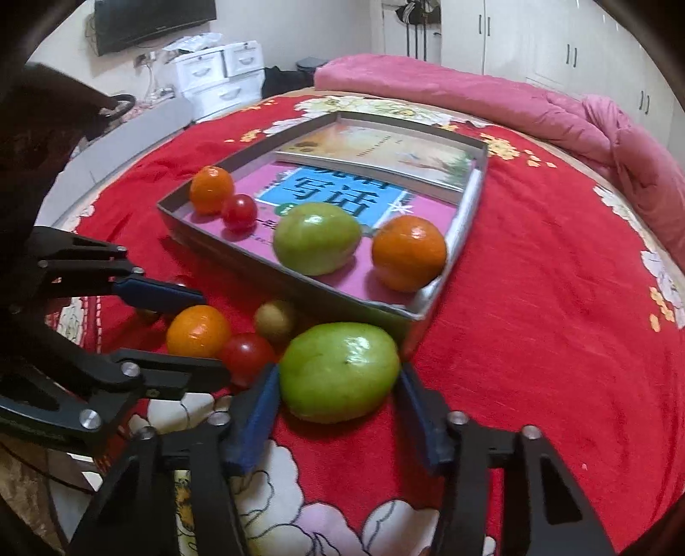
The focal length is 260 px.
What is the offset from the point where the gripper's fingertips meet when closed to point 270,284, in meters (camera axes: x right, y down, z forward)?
(-0.039, -0.044, 0.011)

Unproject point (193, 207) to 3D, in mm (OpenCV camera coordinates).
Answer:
(-127, -80, 194)

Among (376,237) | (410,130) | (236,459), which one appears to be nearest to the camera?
(236,459)

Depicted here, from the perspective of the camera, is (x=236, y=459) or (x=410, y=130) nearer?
(x=236, y=459)

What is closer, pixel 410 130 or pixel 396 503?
pixel 396 503

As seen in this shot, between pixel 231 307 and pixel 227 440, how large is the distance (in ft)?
0.316

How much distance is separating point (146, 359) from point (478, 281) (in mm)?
177

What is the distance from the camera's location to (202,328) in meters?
0.116

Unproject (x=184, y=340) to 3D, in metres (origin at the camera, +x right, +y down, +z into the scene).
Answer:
(-0.077, 0.020, 0.113)

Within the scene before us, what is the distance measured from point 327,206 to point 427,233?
5.6 centimetres

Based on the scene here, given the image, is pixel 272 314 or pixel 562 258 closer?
pixel 272 314

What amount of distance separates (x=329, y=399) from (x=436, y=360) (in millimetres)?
57

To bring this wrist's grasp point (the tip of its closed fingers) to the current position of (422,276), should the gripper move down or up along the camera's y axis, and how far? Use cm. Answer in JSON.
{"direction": "up", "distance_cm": 4.7}

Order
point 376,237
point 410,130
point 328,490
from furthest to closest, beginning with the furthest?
point 410,130 > point 376,237 > point 328,490

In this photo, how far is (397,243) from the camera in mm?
122

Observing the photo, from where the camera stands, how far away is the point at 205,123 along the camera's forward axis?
42.5cm

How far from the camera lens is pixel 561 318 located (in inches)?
4.96

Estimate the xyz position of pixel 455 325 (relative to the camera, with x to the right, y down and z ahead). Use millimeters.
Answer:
(61, 14, 129)

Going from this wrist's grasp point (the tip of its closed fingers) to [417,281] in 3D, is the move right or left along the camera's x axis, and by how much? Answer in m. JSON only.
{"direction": "right", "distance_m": 0.036}

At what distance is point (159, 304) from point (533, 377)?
0.681 ft

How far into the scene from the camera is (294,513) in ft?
0.265

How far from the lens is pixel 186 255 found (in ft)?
0.588

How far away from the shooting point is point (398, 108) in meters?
0.396

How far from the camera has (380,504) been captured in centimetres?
8.0

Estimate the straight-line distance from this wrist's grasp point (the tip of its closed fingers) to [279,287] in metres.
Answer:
0.054

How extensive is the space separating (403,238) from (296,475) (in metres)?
0.118

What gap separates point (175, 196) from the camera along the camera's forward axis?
0.614ft
